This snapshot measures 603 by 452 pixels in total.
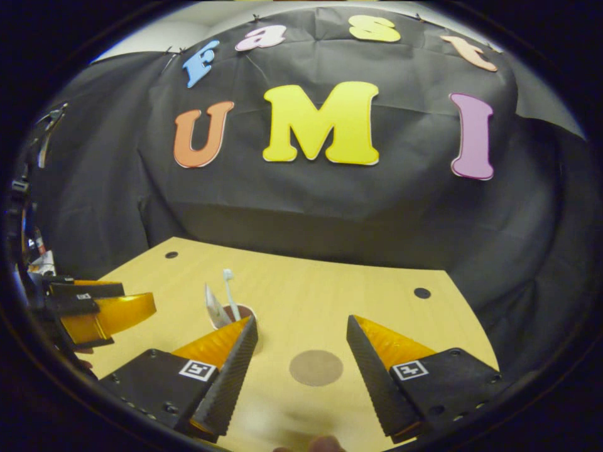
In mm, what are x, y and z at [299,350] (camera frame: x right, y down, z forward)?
(-5, 259, 305)

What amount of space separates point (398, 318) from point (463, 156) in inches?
20.87

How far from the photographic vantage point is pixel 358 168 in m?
0.553

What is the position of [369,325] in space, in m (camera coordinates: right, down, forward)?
(0.047, 0.078, 0.118)

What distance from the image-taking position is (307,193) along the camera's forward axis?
62.3 centimetres

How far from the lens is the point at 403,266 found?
1.992 ft

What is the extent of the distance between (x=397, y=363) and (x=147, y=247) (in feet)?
3.807

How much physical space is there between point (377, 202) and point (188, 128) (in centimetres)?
79.1

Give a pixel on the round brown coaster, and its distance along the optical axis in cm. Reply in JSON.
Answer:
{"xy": [315, 368], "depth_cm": 26.3}

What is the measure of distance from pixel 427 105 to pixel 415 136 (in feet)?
0.438

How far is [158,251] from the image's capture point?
63.9 cm

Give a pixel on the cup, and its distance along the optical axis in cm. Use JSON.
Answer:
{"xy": [242, 311], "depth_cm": 32.2}

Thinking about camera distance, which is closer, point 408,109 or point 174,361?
point 174,361

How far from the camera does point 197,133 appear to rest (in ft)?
2.114

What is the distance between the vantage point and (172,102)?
62.6cm

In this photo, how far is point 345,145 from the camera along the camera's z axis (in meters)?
0.542

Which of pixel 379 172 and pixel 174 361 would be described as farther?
pixel 379 172

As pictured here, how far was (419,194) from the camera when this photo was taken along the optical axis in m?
0.507

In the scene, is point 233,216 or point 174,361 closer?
point 174,361
